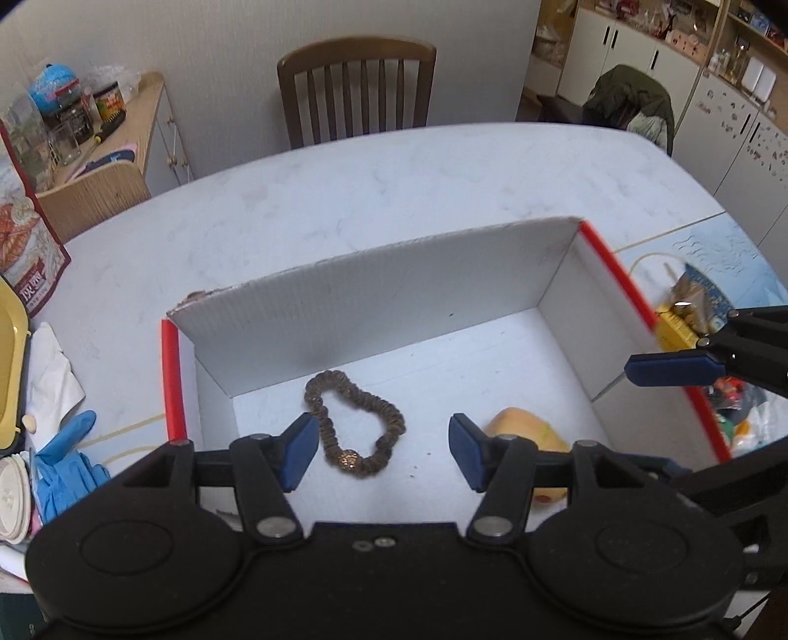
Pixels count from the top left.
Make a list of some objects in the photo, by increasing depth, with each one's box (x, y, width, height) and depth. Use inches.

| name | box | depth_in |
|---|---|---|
| brown beaded bracelet | [304, 371, 102, 106] | 8.9 |
| white cardboard box | [163, 218, 555, 312] | 11.8 |
| white cabinet | [144, 122, 36, 75] | 19.0 |
| brown wooden chair | [277, 36, 159, 113] | 29.0 |
| dark green jacket | [583, 65, 92, 90] | 43.7 |
| white cabinet | [525, 54, 36, 42] | 82.4 |

